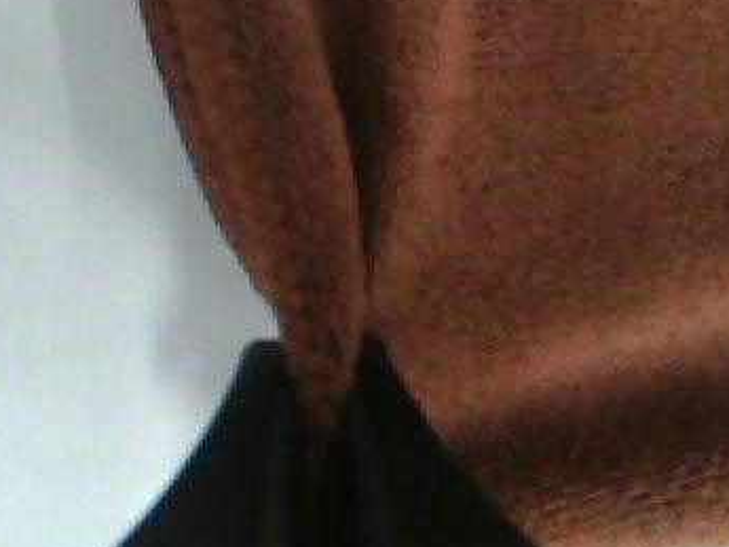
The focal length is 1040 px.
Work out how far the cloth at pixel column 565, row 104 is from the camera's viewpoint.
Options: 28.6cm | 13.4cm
13.4cm
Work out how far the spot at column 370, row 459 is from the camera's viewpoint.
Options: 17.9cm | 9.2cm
9.2cm
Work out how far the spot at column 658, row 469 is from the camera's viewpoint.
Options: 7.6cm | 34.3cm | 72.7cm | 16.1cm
16.1cm
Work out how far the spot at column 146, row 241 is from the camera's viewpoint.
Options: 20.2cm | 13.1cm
13.1cm
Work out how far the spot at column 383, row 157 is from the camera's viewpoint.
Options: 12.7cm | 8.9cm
12.7cm
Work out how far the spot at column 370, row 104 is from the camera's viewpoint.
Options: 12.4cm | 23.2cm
12.4cm
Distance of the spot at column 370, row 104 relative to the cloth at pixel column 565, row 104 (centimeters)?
2.7cm.
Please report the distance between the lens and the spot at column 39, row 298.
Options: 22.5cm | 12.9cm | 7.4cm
12.9cm
